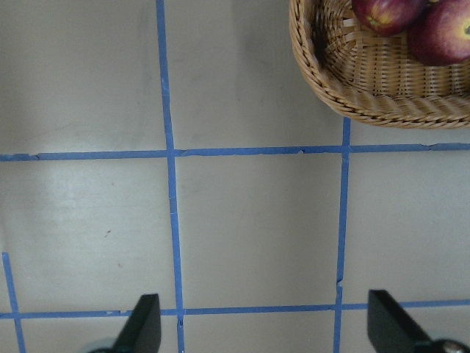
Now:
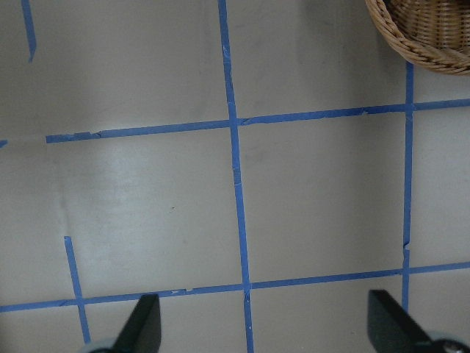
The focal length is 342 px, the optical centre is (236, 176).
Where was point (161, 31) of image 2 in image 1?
[101, 61]
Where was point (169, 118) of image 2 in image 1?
[107, 145]
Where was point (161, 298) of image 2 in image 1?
[96, 318]
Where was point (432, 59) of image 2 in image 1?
[357, 110]
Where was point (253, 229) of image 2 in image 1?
[188, 257]
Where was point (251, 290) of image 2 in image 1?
[184, 316]
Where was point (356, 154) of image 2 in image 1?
[291, 191]
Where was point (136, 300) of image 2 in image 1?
[71, 318]
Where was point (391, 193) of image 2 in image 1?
[325, 230]
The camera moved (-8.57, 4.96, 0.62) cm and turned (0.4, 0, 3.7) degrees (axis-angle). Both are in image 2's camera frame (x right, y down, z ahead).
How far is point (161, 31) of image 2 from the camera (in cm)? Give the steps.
Same point in image 1: (101, 61)
Lens distortion: small
With the camera's turn undone = (101, 61) rotated by (-0.4, 0, -3.7) degrees = (94, 73)
Disparity in x = 94 - 161 = -67 px
Pixels from centre = 94 - 236 = -142 px
Depth = (focal length · move right - pixels from centre · move ahead) / disparity = (342 · (-8.57) - (-142) · 0.62) / (-67) = (-2930.94 - (-88.04)) / (-67) = -2842.9 / (-67) = 42.4 cm
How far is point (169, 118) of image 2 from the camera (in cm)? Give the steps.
Same point in image 1: (107, 145)
Lens distortion: small
With the camera's turn undone = (107, 145) rotated by (-0.4, 0, -3.7) degrees = (105, 156)
Disparity in x = 105 - 169 = -64 px
Pixels from centre = 105 - 236 = -131 px
Depth = (focal length · move right - pixels from centre · move ahead) / disparity = (342 · (-8.57) - (-131) · 0.62) / (-64) = (-2930.94 - (-81.22)) / (-64) = -2849.72 / (-64) = 44.5 cm
